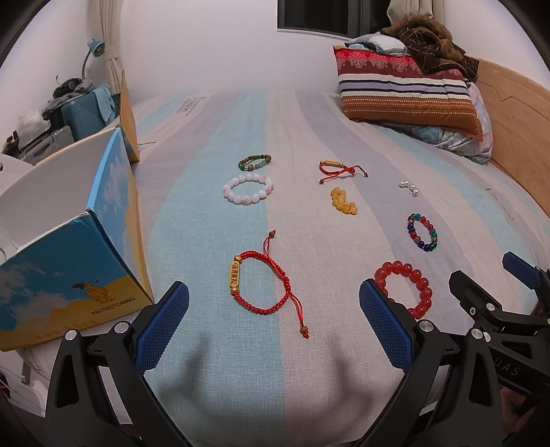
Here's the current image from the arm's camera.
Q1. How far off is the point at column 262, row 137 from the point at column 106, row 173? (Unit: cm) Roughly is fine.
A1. 43 cm

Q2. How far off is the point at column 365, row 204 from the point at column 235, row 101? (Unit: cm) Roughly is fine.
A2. 87 cm

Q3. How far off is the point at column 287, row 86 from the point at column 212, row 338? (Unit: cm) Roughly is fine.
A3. 126 cm

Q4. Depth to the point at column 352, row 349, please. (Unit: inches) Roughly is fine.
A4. 6 in

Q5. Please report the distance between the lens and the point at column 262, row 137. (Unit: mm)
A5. 504 mm

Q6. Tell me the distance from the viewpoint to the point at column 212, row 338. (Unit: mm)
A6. 149 mm

